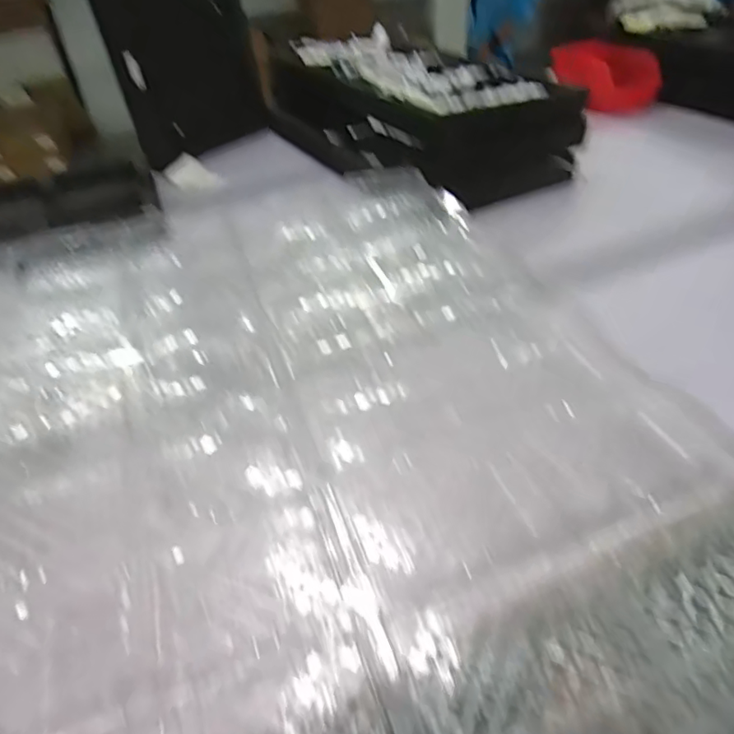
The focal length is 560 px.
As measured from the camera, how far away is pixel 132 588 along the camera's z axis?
0.289 m

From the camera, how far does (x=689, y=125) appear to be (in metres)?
0.822

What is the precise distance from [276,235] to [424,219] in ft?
0.464

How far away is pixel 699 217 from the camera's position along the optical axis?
605 millimetres

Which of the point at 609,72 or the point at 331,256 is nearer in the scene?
the point at 331,256

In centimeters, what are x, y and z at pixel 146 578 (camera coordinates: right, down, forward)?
(-11.6, 11.1, 29.5)

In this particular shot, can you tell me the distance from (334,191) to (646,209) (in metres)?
0.349

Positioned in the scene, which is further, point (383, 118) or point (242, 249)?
point (383, 118)

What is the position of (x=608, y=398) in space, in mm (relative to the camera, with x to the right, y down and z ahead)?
(149, 20, 347)

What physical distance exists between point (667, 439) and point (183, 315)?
363 mm

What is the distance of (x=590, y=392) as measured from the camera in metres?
0.356

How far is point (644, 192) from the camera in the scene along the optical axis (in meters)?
0.654

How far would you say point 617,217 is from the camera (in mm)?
620

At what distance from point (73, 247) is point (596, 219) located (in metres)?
0.532

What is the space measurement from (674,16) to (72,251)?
100.9cm

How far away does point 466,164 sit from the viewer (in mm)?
616

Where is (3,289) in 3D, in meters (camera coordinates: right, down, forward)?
(-0.308, -0.066, 0.476)

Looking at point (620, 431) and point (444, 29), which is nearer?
point (620, 431)

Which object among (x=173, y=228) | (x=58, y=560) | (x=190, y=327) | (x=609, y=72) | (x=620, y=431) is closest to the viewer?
(x=58, y=560)

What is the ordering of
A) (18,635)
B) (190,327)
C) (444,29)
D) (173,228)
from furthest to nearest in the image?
(444,29) > (173,228) > (190,327) > (18,635)

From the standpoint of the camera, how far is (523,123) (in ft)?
2.044

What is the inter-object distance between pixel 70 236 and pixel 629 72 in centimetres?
82.2

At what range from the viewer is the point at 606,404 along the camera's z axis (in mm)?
344
